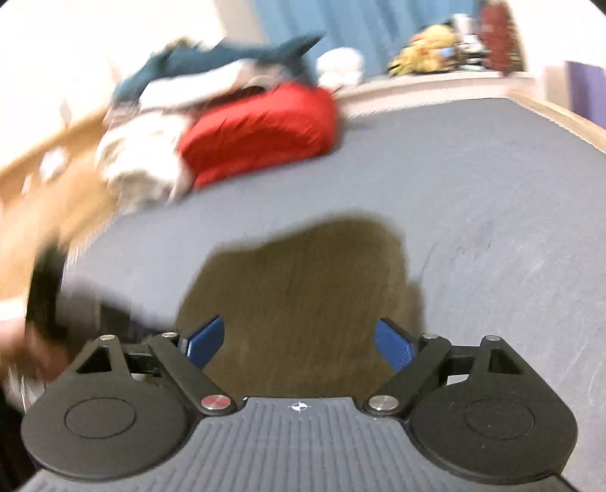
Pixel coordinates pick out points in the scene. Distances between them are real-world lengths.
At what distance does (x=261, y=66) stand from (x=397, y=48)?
3.656ft

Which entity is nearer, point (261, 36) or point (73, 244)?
point (73, 244)

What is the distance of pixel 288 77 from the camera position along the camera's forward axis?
92.5 cm

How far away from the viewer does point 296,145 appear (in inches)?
34.69

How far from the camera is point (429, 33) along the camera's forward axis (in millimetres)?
1016

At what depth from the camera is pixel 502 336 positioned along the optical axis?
231 mm

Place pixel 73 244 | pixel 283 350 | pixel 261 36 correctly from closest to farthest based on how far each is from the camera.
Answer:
pixel 283 350
pixel 73 244
pixel 261 36

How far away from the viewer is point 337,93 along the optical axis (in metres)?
1.198

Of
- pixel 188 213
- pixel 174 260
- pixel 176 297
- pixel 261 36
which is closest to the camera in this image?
pixel 176 297

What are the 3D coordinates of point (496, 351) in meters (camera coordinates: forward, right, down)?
(0.075, 0.066, 0.033)

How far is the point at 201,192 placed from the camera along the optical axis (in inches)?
41.39

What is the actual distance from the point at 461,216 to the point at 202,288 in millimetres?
409

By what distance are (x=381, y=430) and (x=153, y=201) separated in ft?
4.667

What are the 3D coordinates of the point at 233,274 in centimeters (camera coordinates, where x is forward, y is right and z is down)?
(35.7, -8.8, 2.8)

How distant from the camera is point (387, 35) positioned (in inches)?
54.97

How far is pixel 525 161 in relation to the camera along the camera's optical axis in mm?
467

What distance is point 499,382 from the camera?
2.16 inches

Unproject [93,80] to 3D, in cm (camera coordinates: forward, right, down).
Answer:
(117.4, -132.7, -109.6)

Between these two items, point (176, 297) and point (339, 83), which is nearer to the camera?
point (176, 297)

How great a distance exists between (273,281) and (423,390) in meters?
0.276

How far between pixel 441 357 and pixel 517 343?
0.234 metres

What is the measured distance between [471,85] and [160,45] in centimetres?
169.8

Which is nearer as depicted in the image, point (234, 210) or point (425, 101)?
point (234, 210)
